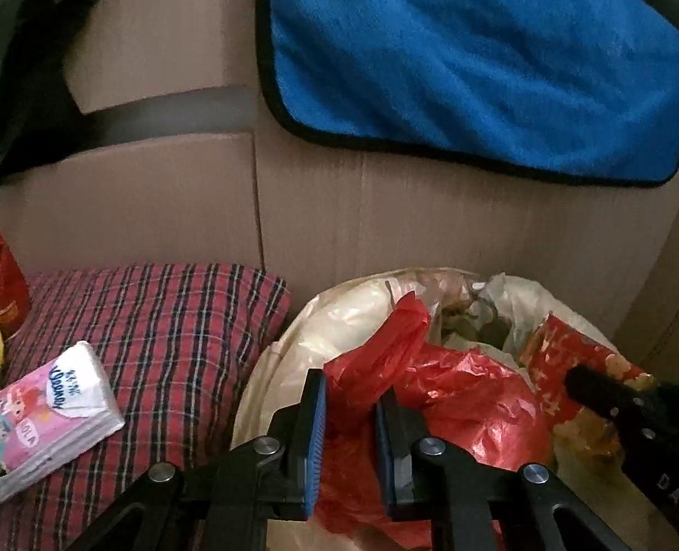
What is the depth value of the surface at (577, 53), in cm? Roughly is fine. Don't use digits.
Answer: fourteen centimetres
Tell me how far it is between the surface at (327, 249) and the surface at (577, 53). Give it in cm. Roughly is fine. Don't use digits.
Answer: twenty-two centimetres
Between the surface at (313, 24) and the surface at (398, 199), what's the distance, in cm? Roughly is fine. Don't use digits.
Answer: twelve centimetres
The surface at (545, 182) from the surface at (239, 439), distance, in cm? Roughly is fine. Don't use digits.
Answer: twenty-five centimetres
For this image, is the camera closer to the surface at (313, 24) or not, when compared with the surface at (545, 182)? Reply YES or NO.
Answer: YES
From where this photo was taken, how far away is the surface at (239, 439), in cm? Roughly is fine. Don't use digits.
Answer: fifteen centimetres
